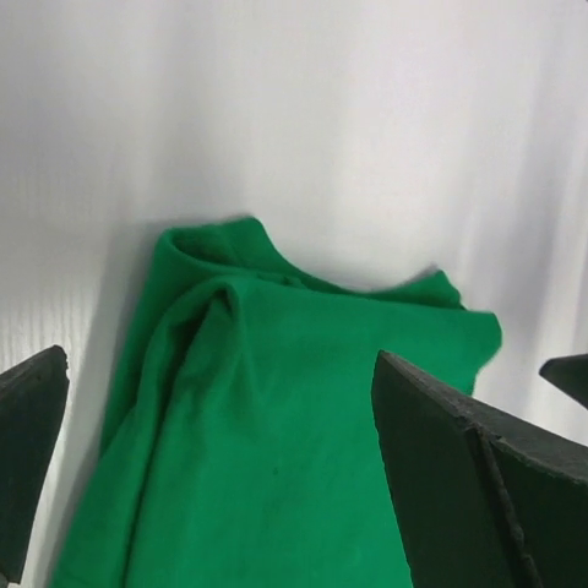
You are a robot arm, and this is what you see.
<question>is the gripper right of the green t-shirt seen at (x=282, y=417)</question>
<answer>No</answer>
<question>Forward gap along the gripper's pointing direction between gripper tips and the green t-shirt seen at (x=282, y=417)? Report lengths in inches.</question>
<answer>About 1.1 in</answer>
